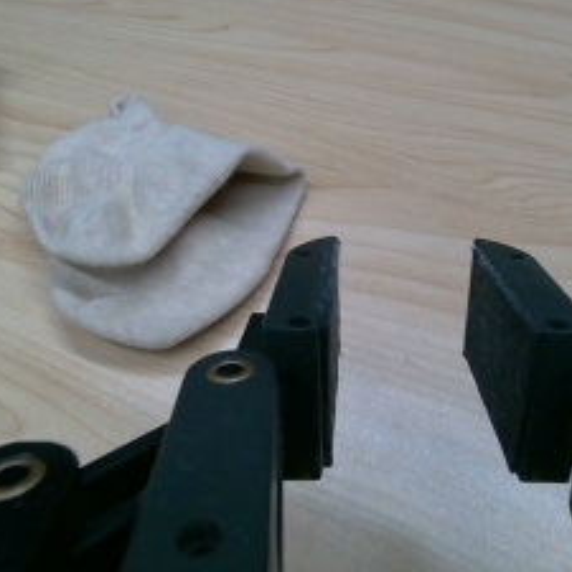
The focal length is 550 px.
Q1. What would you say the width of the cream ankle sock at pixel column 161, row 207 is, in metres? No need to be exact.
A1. roughly 0.09 m

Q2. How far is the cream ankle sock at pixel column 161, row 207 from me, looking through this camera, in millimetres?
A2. roughly 179 mm

